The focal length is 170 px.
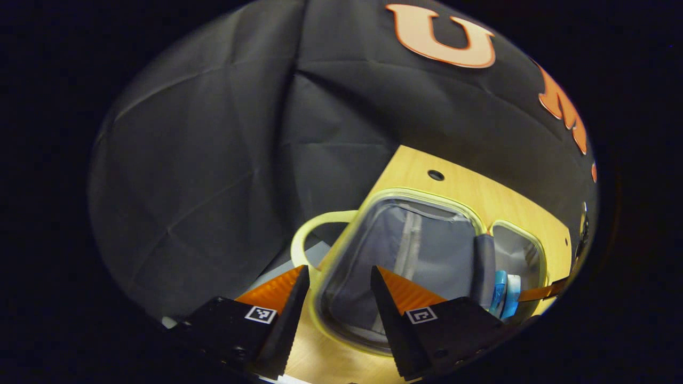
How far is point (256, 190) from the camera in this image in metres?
0.557

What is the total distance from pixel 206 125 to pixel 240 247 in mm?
518

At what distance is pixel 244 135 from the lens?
42.3 cm

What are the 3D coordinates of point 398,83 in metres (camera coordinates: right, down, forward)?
(0.166, -0.368, 0.375)

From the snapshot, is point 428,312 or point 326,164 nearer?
point 428,312

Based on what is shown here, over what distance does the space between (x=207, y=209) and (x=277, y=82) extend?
507mm

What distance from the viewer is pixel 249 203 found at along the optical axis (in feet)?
1.805

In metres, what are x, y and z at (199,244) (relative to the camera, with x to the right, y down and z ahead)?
(-0.466, 0.183, 0.394)

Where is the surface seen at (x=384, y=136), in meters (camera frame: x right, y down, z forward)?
(0.154, -0.237, 0.560)

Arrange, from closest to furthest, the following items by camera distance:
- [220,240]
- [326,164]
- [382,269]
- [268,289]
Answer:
1. [268,289]
2. [382,269]
3. [220,240]
4. [326,164]

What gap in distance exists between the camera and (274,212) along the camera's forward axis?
0.682 metres

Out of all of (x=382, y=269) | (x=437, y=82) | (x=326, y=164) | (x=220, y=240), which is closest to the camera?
(x=382, y=269)

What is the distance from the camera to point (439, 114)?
399 millimetres

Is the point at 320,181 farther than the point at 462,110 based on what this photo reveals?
Yes

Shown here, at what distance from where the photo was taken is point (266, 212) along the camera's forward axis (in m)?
0.641

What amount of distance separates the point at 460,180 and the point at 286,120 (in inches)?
26.00

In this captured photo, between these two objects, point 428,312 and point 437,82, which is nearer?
point 428,312

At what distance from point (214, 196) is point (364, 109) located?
1.902 feet

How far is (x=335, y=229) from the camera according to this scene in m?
0.848

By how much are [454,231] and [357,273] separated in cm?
21.4

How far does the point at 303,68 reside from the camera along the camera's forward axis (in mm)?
440

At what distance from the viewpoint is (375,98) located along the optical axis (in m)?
0.458

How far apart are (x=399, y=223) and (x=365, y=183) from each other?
1.397 feet
